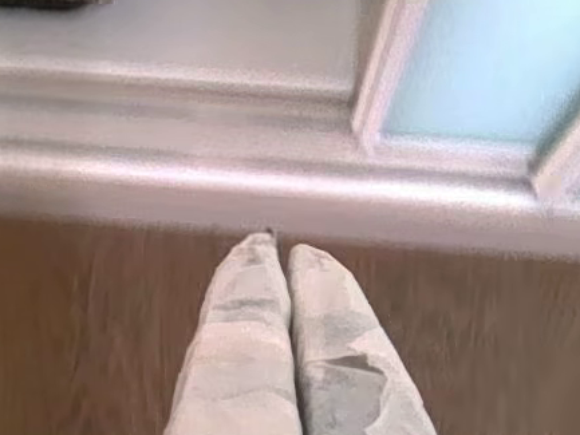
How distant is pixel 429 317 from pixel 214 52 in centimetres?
28.4

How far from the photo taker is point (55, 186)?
0.704m

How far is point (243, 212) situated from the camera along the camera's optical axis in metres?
0.728

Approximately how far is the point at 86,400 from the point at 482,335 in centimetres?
33.5

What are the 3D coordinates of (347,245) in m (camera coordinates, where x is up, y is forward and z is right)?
(-0.025, 0.761, 0.048)

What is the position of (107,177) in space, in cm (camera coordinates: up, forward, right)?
(3.2, 69.4, -14.8)

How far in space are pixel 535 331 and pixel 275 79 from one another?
0.995 ft

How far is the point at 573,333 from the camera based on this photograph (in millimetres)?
751

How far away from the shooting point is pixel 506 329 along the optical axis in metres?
0.745

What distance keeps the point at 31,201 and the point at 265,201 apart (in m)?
0.199

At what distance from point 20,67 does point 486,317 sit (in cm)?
44.3

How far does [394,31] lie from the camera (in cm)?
57.8

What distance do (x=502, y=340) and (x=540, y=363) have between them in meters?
0.036

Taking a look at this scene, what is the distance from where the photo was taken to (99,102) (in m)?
0.714

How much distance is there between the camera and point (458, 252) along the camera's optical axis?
76.6 centimetres

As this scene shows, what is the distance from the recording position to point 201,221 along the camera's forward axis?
0.739 meters

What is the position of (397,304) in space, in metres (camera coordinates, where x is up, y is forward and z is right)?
(-0.075, 0.744, 0.089)

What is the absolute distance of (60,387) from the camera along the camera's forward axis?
26.88 inches
